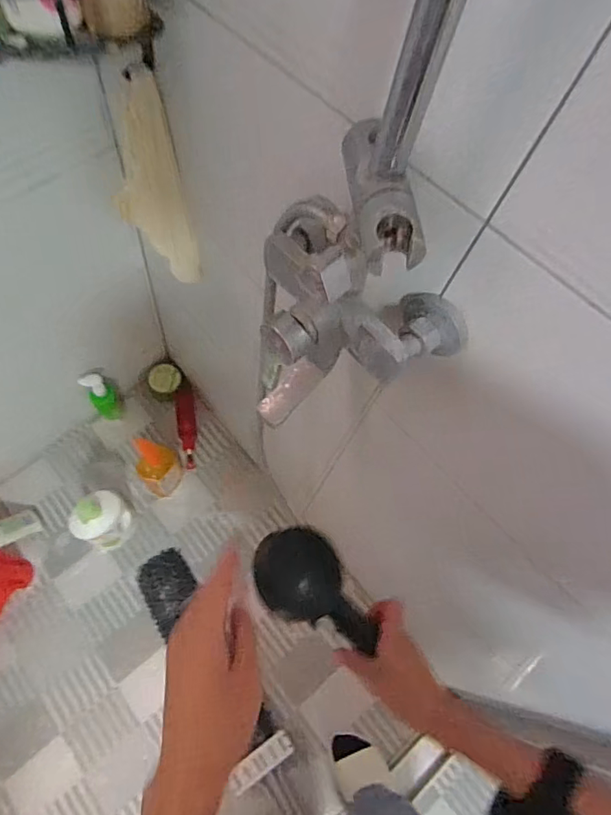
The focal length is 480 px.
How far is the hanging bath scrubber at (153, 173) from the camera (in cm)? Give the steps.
Opposite edges: (131, 66), (184, 283)
Physical size ~ 31.7 cm
Size in pixels = sqrt((184 - 131)**2 + (283 - 66)**2) = 223 px
Depth = focal length * physical size / size in pixels = 480 * 31.7 / 223 = 68.2 cm
